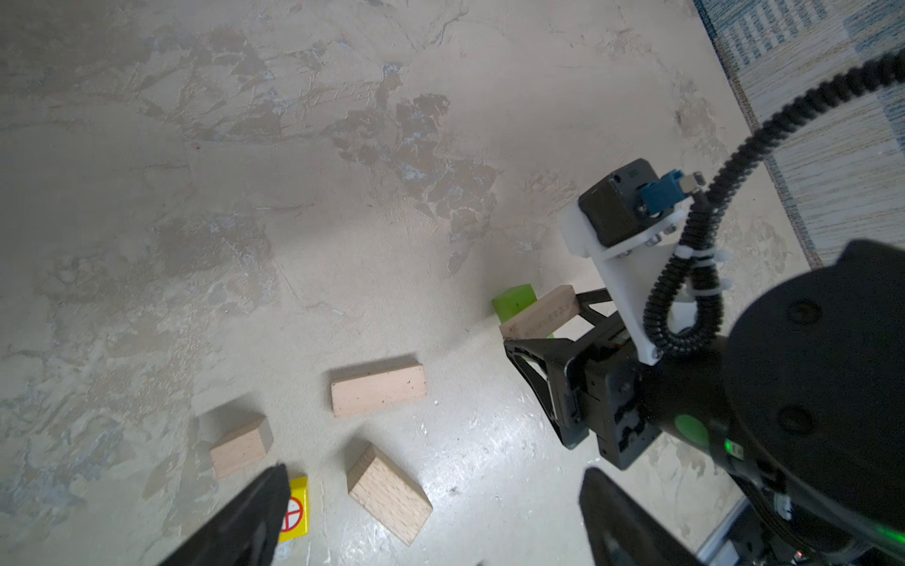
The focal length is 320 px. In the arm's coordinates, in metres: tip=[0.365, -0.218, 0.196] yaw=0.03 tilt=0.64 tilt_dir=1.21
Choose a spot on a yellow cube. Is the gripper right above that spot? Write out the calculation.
Yellow cube: at (293, 527)
Going straight down, the gripper lands at: (371, 364)
Offset right in the image ≈ -0.052 m
Offset up in the image ≈ -0.098 m
Image right, in the arm's axes = (cos(yaw), sin(yaw)) = (cos(0.03), sin(0.03)) = (1.000, 0.030)
Image up, in the arm's axes = (-sin(yaw), cos(yaw)) = (-0.030, 1.000)
Move = offset right × image right + offset up × image up = -0.052 × (1.000, 0.030) + (-0.098) × (-0.030, 1.000) = (-0.049, -0.100) m
Goal = tip + move = (0.365, -0.218) + (-0.049, -0.100) = (0.316, -0.318) m
Distance to move = √((-0.049)² + (-0.100)²) = 0.111 m
Lined up (within 0.02 m)? 0.111 ≥ 0.02, so no
